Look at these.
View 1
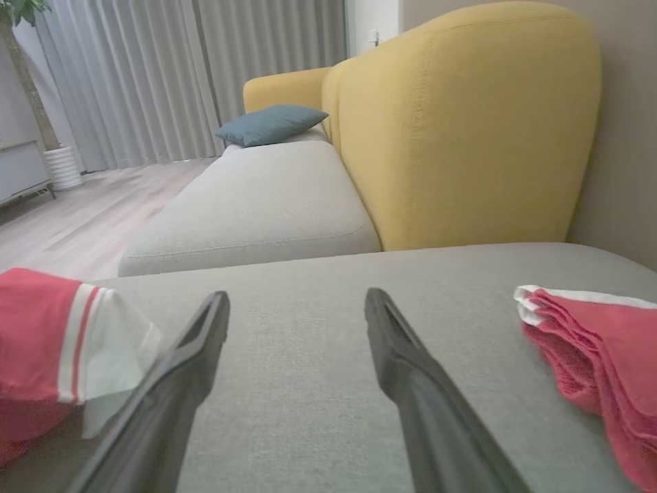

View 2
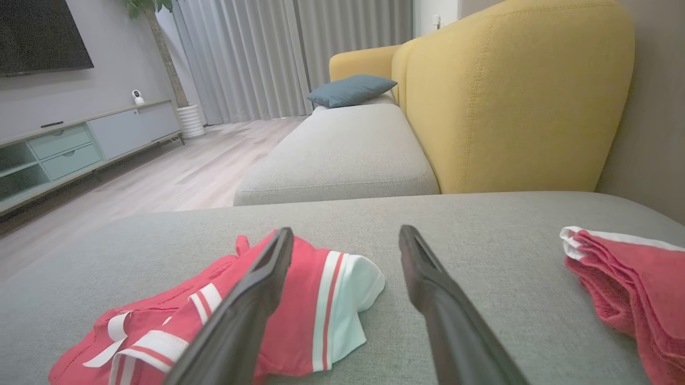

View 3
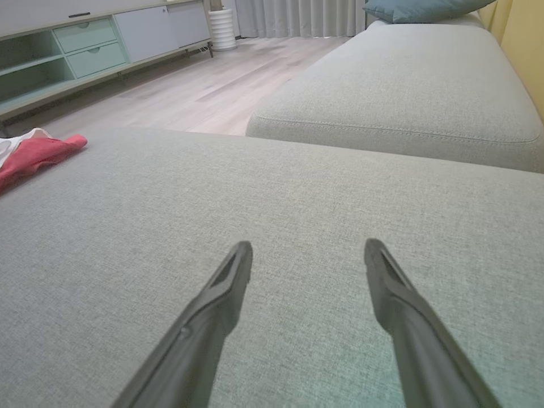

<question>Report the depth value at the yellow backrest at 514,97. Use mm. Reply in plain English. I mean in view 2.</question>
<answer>About 473 mm.</answer>
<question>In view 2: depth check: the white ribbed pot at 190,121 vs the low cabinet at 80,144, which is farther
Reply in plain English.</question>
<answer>The farther one is the white ribbed pot.</answer>
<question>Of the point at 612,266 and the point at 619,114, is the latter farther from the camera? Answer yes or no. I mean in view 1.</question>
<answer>yes</answer>
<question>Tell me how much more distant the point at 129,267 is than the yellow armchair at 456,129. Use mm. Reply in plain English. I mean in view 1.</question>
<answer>Estimated 116 mm.</answer>
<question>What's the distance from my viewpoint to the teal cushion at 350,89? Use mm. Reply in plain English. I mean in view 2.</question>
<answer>1658 mm, roughly.</answer>
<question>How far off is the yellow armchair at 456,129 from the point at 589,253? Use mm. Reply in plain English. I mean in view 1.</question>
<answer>About 252 mm.</answer>
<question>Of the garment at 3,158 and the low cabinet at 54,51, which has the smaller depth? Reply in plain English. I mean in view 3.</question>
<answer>The garment, it seems.</answer>
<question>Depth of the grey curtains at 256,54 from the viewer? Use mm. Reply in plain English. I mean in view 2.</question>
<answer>Roughly 3458 mm.</answer>
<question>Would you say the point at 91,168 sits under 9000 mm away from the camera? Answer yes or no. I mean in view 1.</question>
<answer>yes</answer>
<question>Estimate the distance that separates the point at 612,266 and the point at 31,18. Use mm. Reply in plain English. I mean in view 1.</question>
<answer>Looks like 4281 mm.</answer>
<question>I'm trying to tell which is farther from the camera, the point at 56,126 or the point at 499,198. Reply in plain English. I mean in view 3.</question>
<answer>Probably the point at 56,126.</answer>
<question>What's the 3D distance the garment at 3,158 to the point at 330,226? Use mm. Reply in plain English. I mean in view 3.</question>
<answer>Best guess: 419 mm.</answer>
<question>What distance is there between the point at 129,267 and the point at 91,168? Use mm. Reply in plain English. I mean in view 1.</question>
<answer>Estimated: 3951 mm.</answer>
